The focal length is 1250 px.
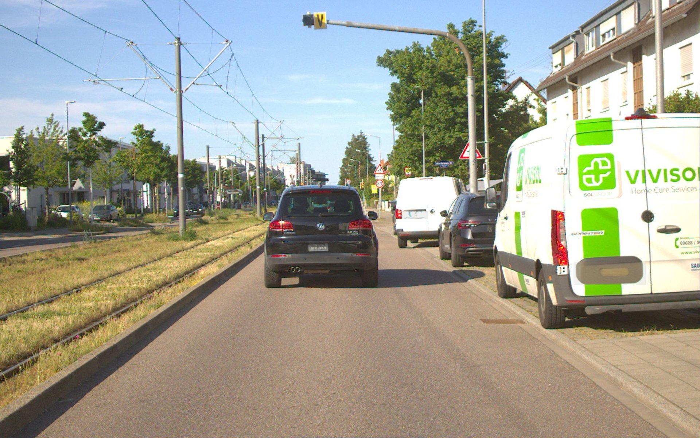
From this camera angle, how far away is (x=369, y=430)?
27.2 ft

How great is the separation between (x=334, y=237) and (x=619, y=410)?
1033 centimetres

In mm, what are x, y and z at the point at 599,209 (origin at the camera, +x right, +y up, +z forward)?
(2611, 54, 12971)

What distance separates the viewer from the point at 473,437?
7.97m

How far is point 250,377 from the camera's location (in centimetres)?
1042

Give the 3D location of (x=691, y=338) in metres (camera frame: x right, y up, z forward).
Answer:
(3.41, -1.22, 12.40)

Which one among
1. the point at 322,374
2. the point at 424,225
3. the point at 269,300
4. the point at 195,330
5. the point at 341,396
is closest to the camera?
the point at 341,396

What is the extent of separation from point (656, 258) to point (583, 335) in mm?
1158

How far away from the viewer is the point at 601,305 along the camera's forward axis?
1278 cm

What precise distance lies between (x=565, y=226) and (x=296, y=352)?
10.2ft

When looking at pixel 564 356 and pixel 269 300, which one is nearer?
pixel 564 356

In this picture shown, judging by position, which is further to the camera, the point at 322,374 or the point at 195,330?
the point at 195,330

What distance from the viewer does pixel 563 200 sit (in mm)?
12998

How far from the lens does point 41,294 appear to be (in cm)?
2017

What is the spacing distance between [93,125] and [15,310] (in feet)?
190

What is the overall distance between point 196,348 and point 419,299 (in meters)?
5.94

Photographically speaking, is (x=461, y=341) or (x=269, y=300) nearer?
(x=461, y=341)

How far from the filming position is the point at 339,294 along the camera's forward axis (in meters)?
19.0

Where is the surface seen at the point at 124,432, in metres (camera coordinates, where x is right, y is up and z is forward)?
(-1.44, -1.40, 8.07)

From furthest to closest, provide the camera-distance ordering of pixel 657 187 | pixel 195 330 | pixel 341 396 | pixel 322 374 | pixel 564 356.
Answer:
pixel 195 330
pixel 657 187
pixel 564 356
pixel 322 374
pixel 341 396

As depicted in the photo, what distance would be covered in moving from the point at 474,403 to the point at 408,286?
1114 centimetres

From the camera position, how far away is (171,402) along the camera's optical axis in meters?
9.26

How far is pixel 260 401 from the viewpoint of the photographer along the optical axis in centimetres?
934
